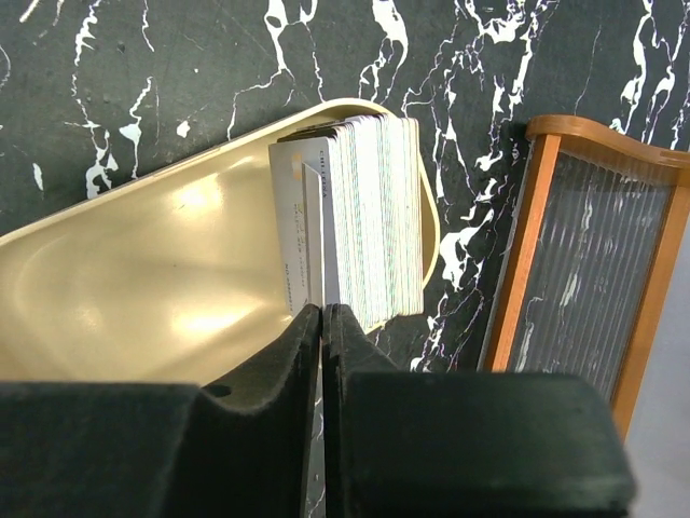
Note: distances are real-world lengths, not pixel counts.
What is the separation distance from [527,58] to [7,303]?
0.31 metres

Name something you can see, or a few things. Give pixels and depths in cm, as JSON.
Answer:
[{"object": "tan oval tray", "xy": [151, 248], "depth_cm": 18.6}, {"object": "credit cards", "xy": [372, 210], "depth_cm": 16.7}, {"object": "orange rack", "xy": [588, 248], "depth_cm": 32.8}]

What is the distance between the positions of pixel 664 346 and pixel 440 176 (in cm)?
27.7

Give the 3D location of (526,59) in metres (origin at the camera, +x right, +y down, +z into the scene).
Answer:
(0.115, -0.129, 0.268)

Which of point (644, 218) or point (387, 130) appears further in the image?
point (644, 218)

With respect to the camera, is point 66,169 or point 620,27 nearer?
point 66,169

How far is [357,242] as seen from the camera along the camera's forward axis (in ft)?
0.54

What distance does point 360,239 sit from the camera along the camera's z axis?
0.544 feet

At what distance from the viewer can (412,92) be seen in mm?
235

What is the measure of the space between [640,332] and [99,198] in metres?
0.41

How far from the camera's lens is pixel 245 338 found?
0.21 m

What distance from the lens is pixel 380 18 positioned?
0.22 meters

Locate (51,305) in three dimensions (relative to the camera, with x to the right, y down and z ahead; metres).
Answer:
(-0.121, 0.018, 0.173)

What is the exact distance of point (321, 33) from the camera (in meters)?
0.21

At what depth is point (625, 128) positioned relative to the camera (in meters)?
0.33

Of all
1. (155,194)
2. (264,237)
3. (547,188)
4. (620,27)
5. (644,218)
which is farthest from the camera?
(644,218)

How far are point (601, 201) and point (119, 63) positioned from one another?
32.8 centimetres

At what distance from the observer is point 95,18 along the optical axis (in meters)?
0.17
